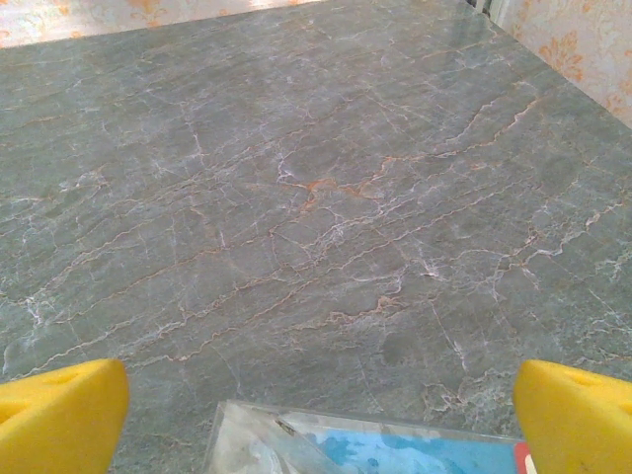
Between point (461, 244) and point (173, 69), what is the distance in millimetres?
269

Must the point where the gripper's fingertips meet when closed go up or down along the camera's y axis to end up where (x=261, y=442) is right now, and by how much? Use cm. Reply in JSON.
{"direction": "down", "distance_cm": 3.3}

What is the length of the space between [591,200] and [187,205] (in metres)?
0.223

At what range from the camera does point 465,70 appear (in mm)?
297

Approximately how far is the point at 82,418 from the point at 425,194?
0.185 metres

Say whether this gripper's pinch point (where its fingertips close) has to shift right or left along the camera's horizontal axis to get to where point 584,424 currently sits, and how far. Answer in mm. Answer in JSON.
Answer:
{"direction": "right", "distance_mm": 48}

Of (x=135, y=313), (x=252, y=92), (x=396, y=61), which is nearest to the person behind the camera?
(x=135, y=313)

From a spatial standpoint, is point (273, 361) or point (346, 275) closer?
point (273, 361)

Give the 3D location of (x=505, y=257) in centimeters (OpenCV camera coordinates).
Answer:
(9.0, 1.1, 18.7)

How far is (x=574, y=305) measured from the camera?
0.170m

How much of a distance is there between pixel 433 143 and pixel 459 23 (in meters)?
0.181

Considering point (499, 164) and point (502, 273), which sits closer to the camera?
point (502, 273)

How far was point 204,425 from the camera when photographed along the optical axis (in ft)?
0.476

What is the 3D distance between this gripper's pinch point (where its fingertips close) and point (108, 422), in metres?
0.049

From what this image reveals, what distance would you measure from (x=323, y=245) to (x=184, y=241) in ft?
0.240

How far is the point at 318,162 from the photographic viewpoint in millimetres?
236

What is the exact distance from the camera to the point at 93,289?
0.185 meters

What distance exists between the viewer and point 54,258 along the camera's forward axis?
198 mm

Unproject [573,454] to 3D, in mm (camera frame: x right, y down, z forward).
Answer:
(48, 42, 73)

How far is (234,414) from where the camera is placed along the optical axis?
131mm

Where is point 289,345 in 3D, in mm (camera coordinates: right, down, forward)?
(-13, 47, 164)

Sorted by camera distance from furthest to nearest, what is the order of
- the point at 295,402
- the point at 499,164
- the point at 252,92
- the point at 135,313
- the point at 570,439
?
the point at 252,92 → the point at 499,164 → the point at 135,313 → the point at 295,402 → the point at 570,439

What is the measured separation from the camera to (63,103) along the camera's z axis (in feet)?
0.959

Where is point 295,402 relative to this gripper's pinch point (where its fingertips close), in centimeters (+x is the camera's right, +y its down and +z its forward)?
(-1.0, 3.0, 5.6)

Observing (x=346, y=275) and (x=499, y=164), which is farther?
(x=499, y=164)

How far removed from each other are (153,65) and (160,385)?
275 mm

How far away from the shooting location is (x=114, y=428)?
0.089 meters
